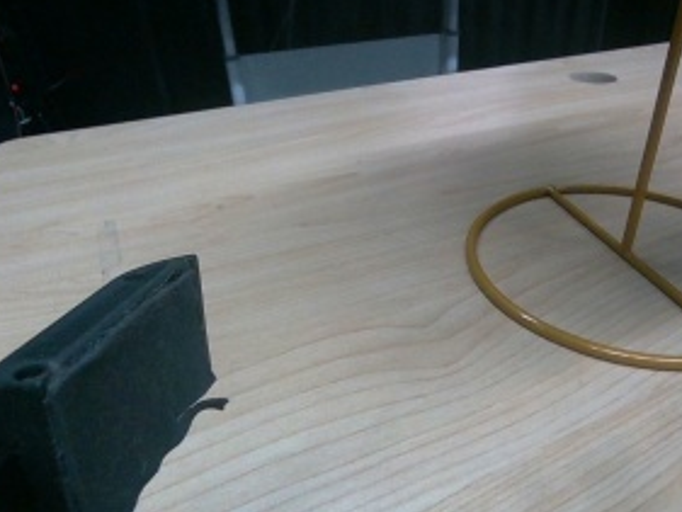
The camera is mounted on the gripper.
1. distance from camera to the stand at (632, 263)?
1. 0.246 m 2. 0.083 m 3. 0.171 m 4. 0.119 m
1. 0.246 m
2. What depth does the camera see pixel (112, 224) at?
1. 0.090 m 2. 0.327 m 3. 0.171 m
2. 0.327 m
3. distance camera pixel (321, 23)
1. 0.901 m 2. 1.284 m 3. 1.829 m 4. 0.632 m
3. 1.829 m
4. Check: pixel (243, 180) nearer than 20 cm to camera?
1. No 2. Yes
1. No
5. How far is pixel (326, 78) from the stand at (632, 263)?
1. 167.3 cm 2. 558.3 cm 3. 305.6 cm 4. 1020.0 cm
1. 167.3 cm
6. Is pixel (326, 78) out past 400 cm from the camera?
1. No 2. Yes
1. No
